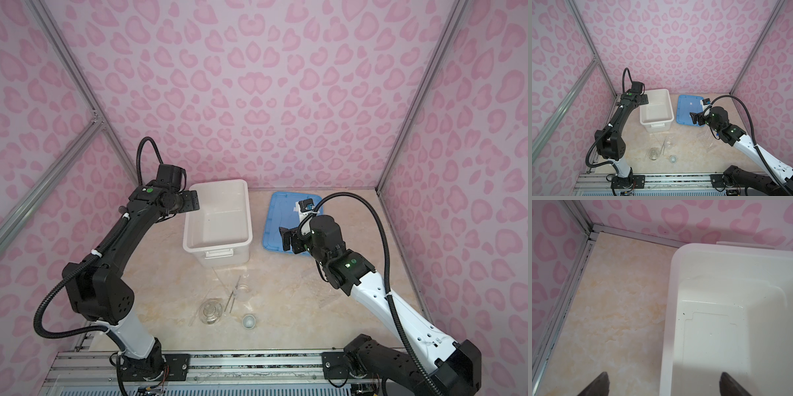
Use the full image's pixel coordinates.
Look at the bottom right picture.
Could you tell me the side and height adjustment to line the gripper up with the white bin located at (668,312)? Right: 0.8 centimeters, up: 1.1 centimeters
Along the approach vector, what's the offset from the TCP to the white bin located at (668,312)? 7.8 centimeters
